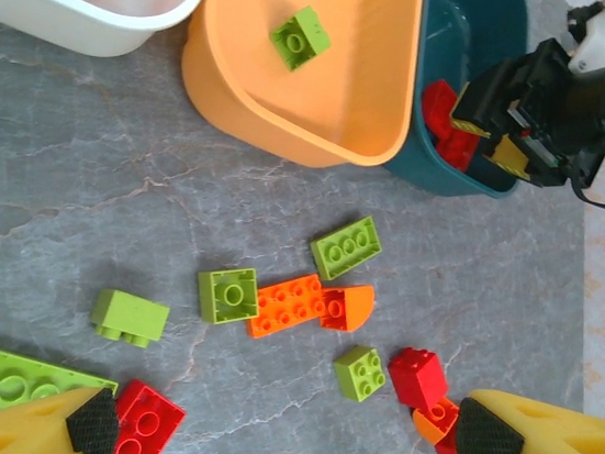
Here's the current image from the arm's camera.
Which side of the white tub at (94, 20) are the gripper jaws on in the image, right or left? Answer: right
which way should the lime green lego at (124, 317) move sideways to be horizontally centered in the image? one word please. Answer: right
Is the end effector's horizontal position to the right of the orange tub at (338, 110)? Answer: no
Is the end effector offset to the left relative to the lime brick at (358, 368)? Answer: yes
Using the orange tub at (338, 110) as the baseline, is the white tub at (94, 20) farther from the camera or closer to it? Answer: closer
to bring the lime green lego at (124, 317) to the lime brick at (358, 368), closer to camera or farther from camera? Answer: farther
